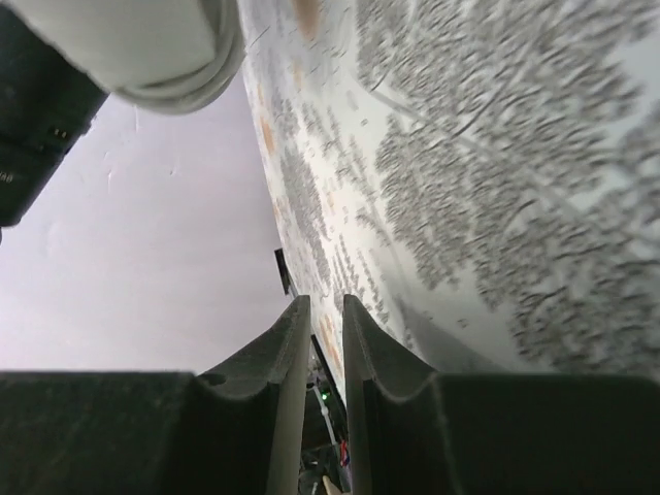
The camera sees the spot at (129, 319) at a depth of 668 mm.
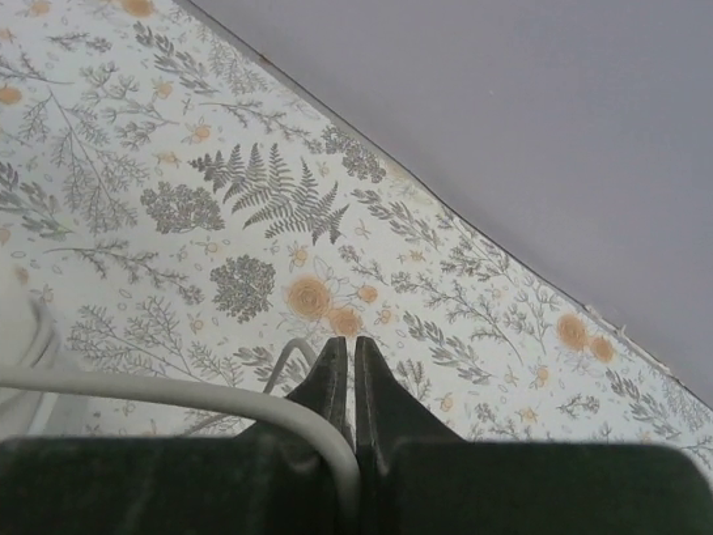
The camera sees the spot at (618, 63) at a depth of 387 mm.
